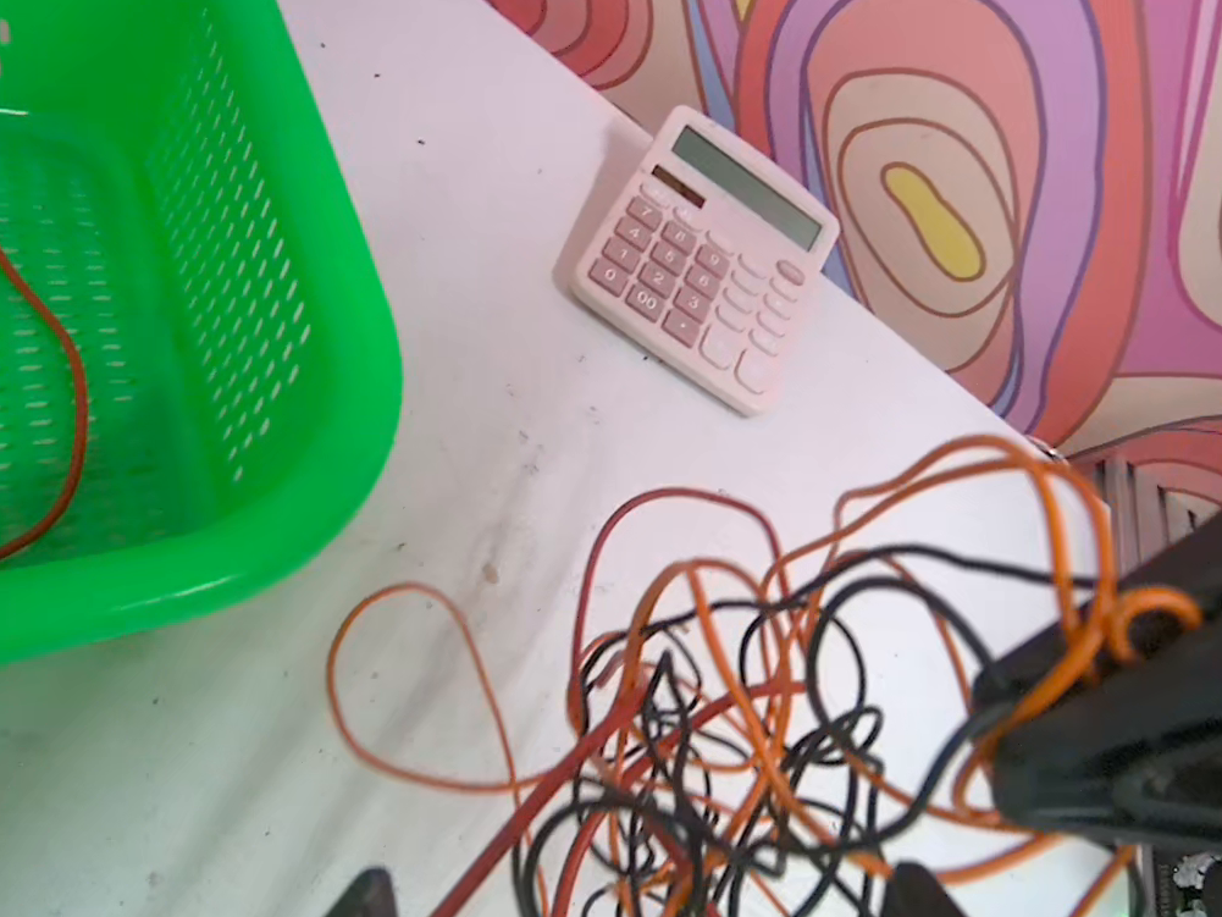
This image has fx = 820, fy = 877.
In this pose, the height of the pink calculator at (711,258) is 3.7 centimeters.
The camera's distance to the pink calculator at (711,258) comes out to 44.3 centimeters.
